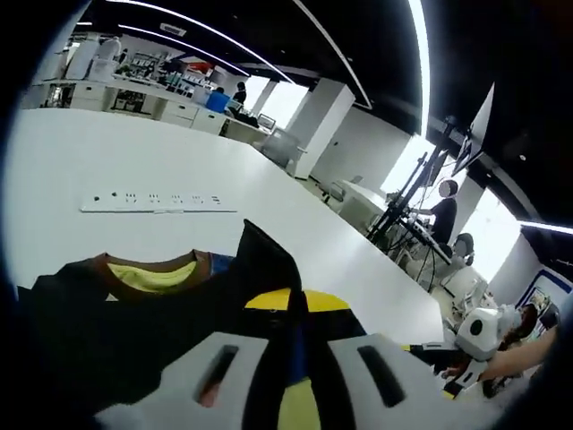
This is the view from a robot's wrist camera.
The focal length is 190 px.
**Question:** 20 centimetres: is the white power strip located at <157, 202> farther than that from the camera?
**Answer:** yes

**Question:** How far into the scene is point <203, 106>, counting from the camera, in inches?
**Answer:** 76

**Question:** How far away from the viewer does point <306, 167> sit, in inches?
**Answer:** 174

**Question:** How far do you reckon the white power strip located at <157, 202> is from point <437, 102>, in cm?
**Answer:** 377

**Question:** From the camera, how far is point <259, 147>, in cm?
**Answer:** 259

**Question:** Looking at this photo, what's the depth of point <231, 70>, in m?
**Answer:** 5.25

